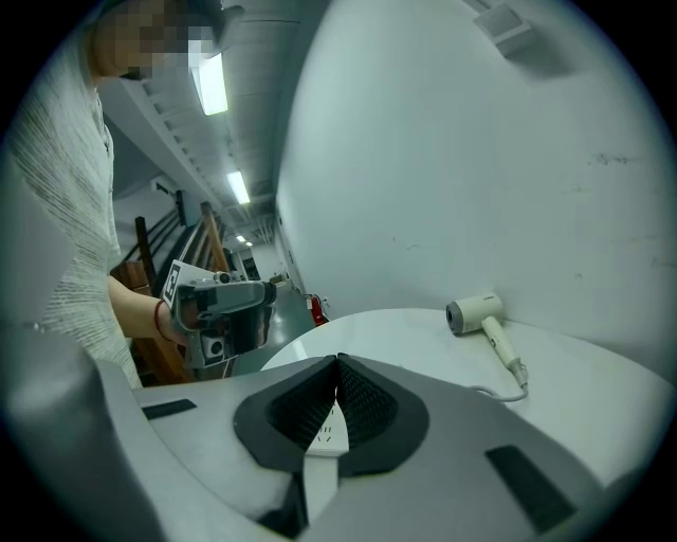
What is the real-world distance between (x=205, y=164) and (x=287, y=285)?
10.146 ft

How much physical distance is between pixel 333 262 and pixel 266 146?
1.885 metres

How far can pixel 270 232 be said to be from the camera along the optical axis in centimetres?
377.7

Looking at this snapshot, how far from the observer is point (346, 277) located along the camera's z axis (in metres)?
1.036

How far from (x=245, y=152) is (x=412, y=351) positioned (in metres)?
2.564

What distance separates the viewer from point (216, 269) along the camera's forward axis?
81.67 inches

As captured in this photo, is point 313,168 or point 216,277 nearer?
point 216,277

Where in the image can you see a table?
[423,344]

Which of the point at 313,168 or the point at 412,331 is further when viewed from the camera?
the point at 313,168

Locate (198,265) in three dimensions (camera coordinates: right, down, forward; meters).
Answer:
(-1.545, -0.074, 1.405)

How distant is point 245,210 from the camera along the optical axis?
3.008 m

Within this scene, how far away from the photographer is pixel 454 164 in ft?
0.888

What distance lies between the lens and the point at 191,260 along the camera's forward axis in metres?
1.258

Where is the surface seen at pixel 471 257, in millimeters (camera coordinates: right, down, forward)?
(311, -33, 312)

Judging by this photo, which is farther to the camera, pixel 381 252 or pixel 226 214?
pixel 226 214

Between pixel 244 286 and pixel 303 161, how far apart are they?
1272 mm

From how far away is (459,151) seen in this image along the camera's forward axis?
246 mm

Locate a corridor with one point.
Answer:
(284, 337)

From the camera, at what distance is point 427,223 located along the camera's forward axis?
396 mm
